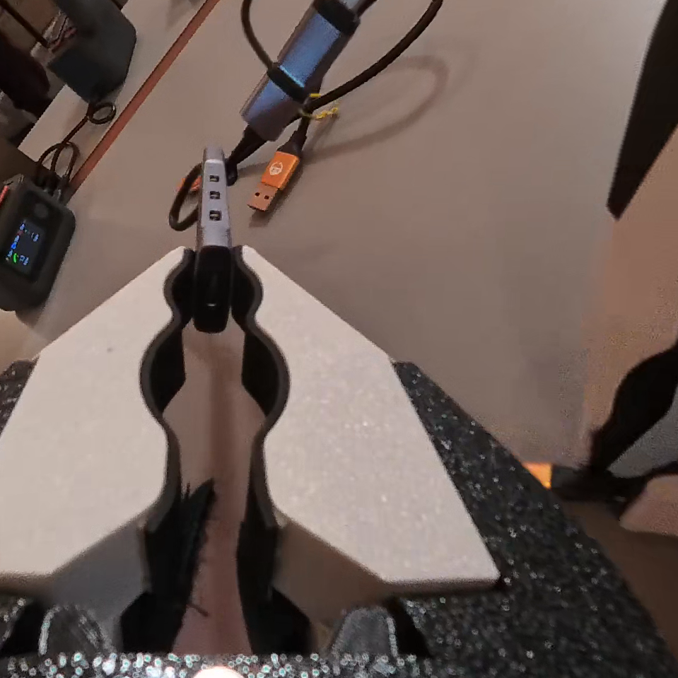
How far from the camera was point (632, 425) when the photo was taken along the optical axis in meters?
0.14

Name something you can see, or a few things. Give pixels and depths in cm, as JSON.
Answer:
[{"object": "slim grey hub", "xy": [214, 201], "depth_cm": 14.7}]

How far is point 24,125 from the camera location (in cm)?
226.1

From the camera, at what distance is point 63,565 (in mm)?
60

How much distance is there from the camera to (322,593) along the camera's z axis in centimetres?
7.2

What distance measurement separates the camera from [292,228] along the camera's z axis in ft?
0.83

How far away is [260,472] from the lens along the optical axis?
0.251ft

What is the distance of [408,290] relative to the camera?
211 millimetres

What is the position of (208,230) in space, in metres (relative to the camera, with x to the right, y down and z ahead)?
(-0.032, -0.026, 0.128)

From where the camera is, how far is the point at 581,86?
0.22m
